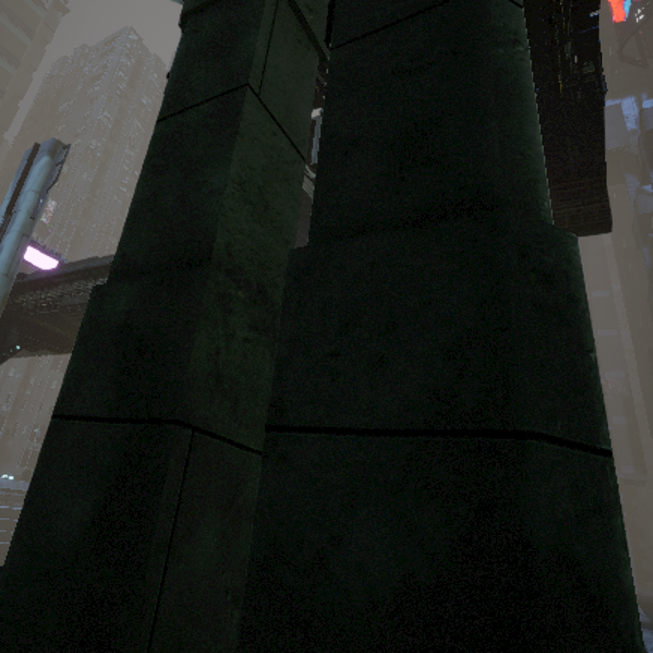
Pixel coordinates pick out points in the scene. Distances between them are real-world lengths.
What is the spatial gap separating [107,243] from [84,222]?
4435 mm

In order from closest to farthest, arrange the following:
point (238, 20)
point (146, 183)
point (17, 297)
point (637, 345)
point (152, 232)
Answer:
1. point (152, 232)
2. point (146, 183)
3. point (238, 20)
4. point (17, 297)
5. point (637, 345)

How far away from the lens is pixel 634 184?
52.3 m

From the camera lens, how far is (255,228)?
7.74ft

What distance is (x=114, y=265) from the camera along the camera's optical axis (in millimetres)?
2329

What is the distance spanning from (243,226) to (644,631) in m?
31.4

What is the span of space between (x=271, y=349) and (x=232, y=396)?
0.38 m

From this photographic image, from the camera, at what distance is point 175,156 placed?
8.04 ft

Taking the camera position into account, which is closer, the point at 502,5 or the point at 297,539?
the point at 297,539

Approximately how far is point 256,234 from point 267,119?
710 millimetres

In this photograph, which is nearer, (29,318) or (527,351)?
(527,351)

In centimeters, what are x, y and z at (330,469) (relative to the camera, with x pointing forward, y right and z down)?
(141, 0, 40)

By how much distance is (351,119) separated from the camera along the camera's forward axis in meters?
1.96

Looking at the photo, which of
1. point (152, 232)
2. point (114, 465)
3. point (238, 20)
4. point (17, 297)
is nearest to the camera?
point (114, 465)

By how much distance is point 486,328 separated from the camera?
4.49 ft

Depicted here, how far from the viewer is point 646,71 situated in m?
53.8

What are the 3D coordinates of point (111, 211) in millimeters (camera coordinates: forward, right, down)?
(69572, -33430, -17784)

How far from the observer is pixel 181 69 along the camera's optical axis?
2789mm

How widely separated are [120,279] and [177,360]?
722 millimetres

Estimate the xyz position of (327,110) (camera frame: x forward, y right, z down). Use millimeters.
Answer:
(2047, -1, -955)

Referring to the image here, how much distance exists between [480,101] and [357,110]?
50 centimetres

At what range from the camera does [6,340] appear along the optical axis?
53.9 feet

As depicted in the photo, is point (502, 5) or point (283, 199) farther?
point (283, 199)
